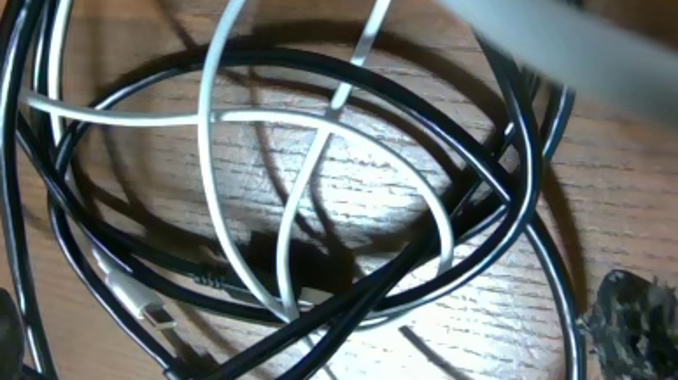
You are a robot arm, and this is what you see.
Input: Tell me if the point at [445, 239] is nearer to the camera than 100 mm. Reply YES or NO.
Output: NO
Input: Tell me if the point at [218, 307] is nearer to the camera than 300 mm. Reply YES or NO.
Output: YES
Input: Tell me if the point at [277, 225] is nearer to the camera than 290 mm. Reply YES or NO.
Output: YES
